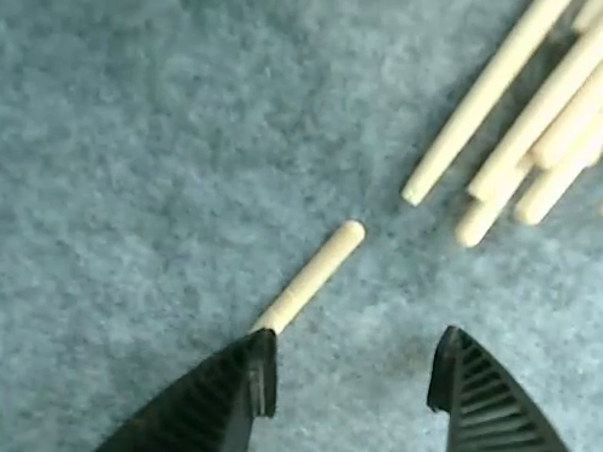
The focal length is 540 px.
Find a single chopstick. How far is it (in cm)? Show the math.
Pixel: (316, 275)
Edge pixels: (267, 328), (359, 223)
Span in the image = √((359 − 267)² + (328 − 223)²) = 140 px
Physical span ≈ 3.3 cm
Distance from the camera = focal length × physical span / span in the image = 540 × 3.3 / 140 = 12.7 cm
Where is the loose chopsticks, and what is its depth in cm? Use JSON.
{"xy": [556, 128], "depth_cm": 11.3}
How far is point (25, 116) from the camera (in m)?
0.113
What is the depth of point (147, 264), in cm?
12.2
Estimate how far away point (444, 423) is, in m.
0.137
